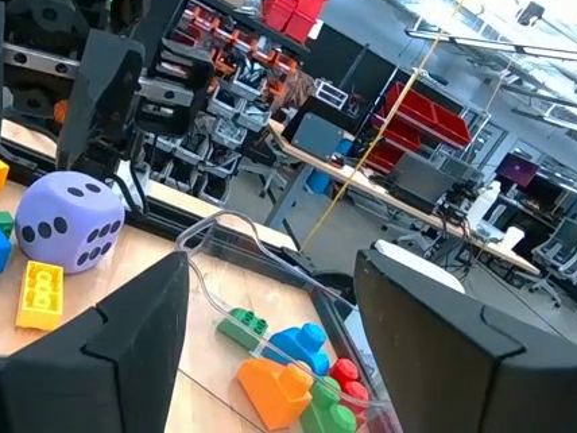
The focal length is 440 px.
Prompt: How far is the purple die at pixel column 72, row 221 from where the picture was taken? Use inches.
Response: 16.3

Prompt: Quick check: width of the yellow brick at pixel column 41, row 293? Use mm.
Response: 34

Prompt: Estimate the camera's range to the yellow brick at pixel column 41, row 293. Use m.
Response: 0.373

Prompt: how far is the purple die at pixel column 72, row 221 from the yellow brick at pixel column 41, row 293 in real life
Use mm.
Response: 73

